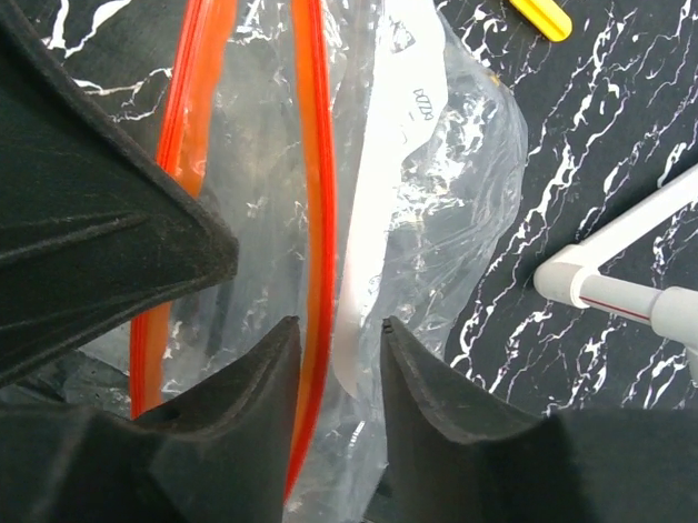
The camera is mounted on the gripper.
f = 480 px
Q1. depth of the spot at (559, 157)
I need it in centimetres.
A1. 40.6 centimeters

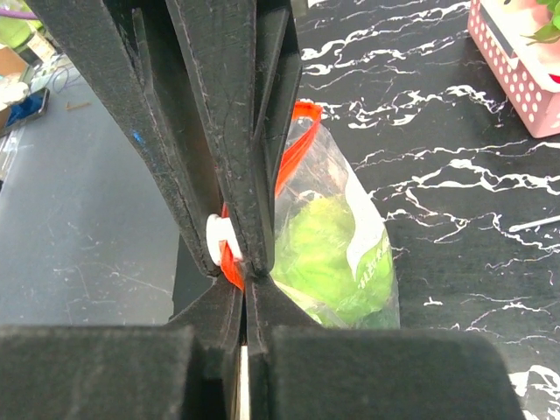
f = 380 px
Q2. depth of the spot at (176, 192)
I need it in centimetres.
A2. 10.1 centimeters

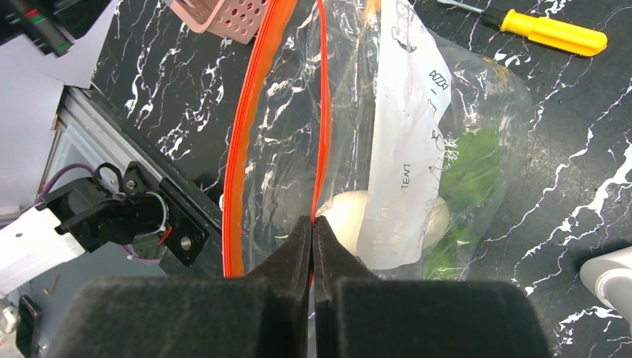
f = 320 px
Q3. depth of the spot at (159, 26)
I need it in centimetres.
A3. 50.1 centimeters

